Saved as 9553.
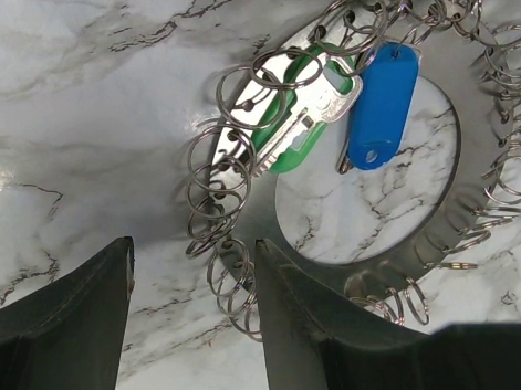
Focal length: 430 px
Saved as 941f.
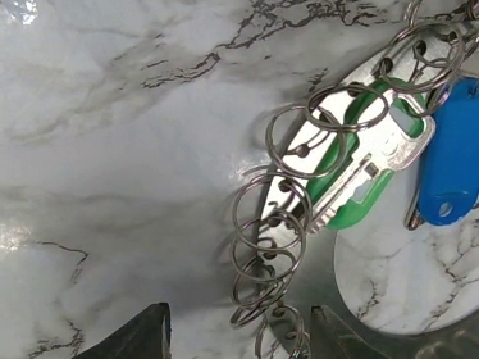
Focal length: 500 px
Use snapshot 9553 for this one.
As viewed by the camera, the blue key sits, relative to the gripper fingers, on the right.
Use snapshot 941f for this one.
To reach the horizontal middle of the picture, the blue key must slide left.
